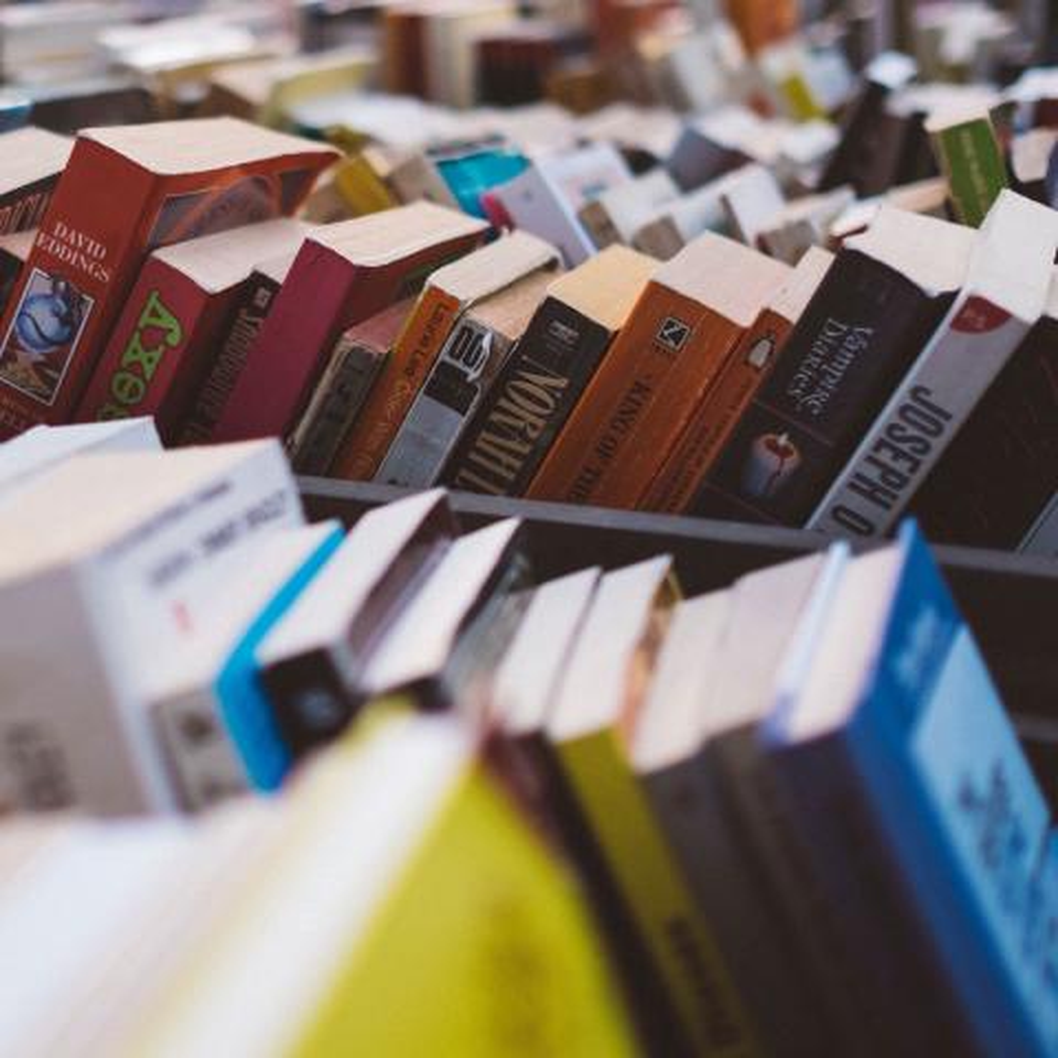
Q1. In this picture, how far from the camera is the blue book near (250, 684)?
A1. 88.4 centimetres

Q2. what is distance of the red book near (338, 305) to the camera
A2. 124.8 centimetres

